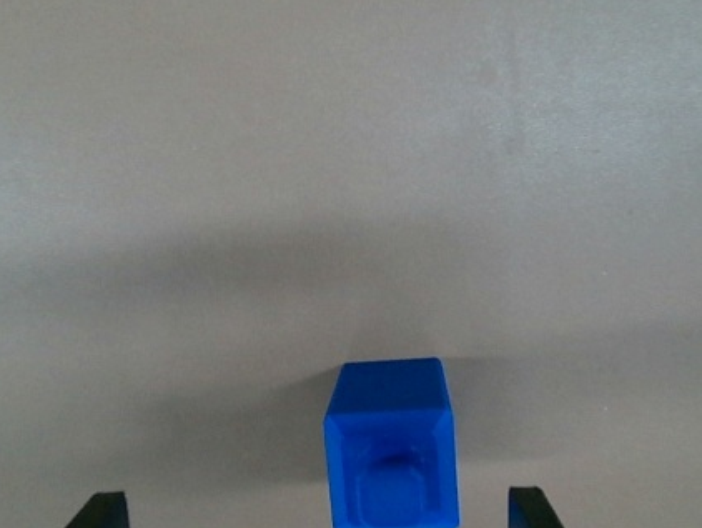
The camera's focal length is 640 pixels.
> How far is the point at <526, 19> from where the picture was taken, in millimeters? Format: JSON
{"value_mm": 269}
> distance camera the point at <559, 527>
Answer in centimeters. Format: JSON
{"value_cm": 11.8}
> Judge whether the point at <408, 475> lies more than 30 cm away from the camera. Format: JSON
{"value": false}
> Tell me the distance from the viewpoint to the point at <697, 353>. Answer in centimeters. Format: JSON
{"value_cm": 28.3}
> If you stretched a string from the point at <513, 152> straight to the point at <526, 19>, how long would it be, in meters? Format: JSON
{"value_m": 0.056}
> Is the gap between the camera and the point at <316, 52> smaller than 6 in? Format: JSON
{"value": false}
